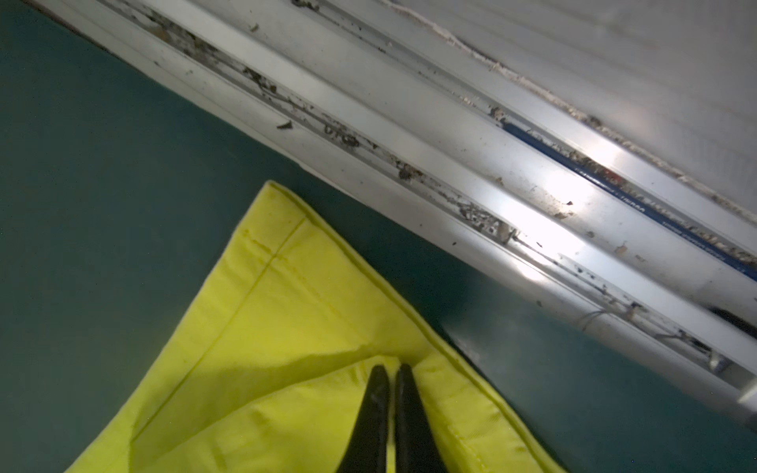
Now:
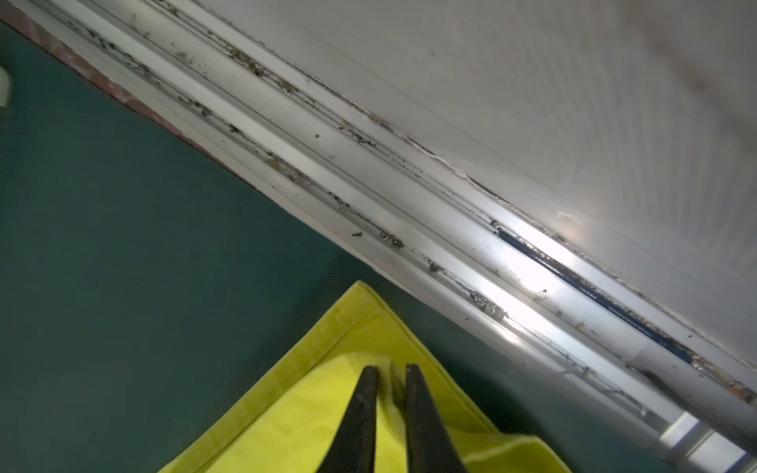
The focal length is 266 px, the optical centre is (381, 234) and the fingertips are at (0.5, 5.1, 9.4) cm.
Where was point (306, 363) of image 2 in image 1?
[219, 316]
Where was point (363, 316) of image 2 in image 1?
[286, 238]
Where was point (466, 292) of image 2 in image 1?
[454, 207]
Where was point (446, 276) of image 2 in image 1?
[423, 185]
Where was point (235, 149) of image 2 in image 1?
[98, 12]
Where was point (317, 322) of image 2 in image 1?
[222, 255]
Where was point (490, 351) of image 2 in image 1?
[489, 284]
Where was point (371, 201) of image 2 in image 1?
[311, 85]
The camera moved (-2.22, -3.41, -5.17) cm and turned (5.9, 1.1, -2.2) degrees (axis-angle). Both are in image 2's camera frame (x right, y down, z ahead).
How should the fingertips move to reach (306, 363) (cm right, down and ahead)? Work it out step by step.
Match in image 1: (219, 316)
Lens distortion: small
Without the rotation = (219, 316) rotated by (-5.9, -1.1, 2.2) degrees = (202, 342)
Disparity in x = 202 − 306 = -104 px
Pixels from centre = 202 − 381 = -179 px
Depth = (focal length × move right − pixels from centre × move ahead) ÷ disparity = (266 × (-2.22) − (-179) × (-5.17)) ÷ (-104) = (-590.52 − 925.43) ÷ (-104) = -1515.95 ÷ (-104) = 14.6 cm
Right of the camera ≈ -4.1 cm
Down from the camera ≈ 6.6 cm
Offset = (right, down, depth) − fingertips = (-4.1, 6.6, 14.6) − (0.5, 5.1, 9.4) = (-4.6, 1.5, 5.2) cm
Is that point where the fingertips would close? no
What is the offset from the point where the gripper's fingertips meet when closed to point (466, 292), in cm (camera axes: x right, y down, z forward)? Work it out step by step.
Match in image 1: (454, 207)
Lens distortion: small
Without the rotation = (454, 207) rotated by (-5.9, -1.1, 2.2) degrees = (449, 237)
Disparity in y = 237 − 292 = -55 px
Pixels from centre = 237 − 234 = 3 px
Depth = (focal length × move down − pixels from centre × move ahead) ÷ disparity = (266 × (-3.41) − 3 × (-5.17)) ÷ (-55) = (-907.06 − (-15.51)) ÷ (-55) = -891.55 ÷ (-55) = 16.2 cm
Right of the camera ≈ 5.2 cm
Down from the camera ≈ 3.3 cm
Offset = (right, down, depth) − fingertips = (5.2, 3.3, 16.2) − (0.5, 5.1, 9.4) = (4.7, -1.8, 6.8) cm
Is that point where the fingertips would close? no
